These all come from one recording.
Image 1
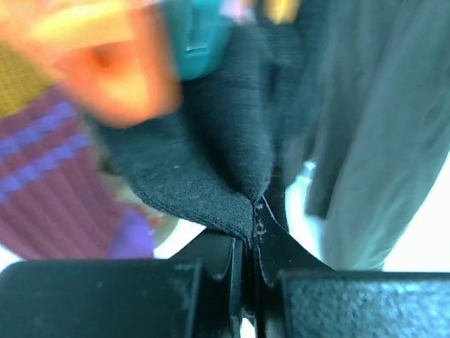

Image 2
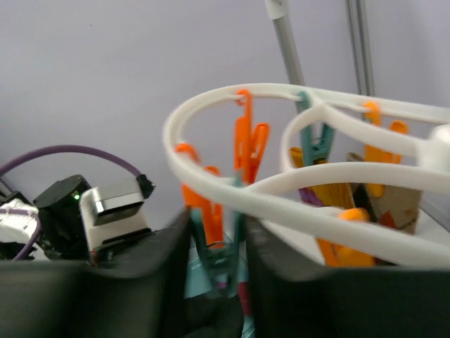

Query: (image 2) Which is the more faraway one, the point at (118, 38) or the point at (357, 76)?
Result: The point at (357, 76)
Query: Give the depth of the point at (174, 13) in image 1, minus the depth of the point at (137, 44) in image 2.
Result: -53.7 centimeters
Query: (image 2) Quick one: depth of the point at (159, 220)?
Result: 88.4 centimeters
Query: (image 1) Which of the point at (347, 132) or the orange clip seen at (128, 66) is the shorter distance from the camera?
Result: The orange clip seen at (128, 66)
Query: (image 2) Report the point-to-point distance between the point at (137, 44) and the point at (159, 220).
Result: 52.0 centimeters
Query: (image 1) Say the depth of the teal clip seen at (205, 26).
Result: 8.5 centimeters
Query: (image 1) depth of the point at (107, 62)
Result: 8.1 centimeters
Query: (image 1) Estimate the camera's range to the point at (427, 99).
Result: 27.1 centimeters
